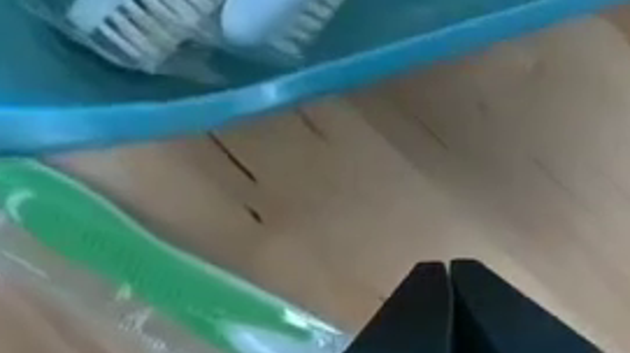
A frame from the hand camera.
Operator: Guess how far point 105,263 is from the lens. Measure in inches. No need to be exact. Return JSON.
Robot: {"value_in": 5}
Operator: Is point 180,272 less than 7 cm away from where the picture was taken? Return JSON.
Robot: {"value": false}
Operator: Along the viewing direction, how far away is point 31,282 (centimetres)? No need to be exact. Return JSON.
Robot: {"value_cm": 13}
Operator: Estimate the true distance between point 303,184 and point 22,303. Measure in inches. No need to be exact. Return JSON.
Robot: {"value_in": 2}
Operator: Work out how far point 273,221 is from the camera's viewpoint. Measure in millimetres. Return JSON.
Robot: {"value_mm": 128}
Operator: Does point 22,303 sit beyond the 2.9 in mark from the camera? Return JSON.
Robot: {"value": true}
